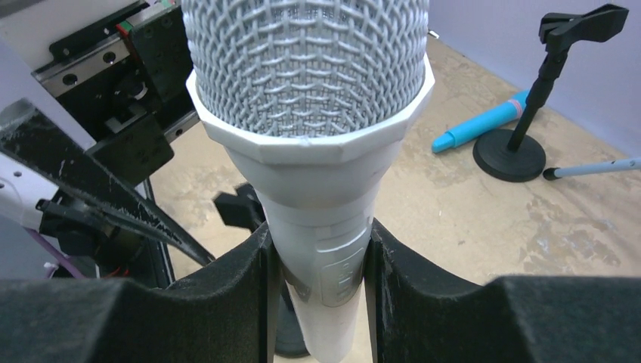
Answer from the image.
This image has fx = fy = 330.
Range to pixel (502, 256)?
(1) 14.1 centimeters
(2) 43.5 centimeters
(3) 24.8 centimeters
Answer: 2
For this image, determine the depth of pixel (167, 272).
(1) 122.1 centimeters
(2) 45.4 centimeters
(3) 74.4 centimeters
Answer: 2
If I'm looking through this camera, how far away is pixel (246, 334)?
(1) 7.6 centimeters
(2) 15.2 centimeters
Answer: 1
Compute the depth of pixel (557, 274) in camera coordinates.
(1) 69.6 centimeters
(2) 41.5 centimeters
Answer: 2
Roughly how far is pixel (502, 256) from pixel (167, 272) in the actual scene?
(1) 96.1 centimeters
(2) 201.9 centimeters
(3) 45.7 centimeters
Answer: 3
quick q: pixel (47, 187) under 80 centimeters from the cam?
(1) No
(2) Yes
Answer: 2
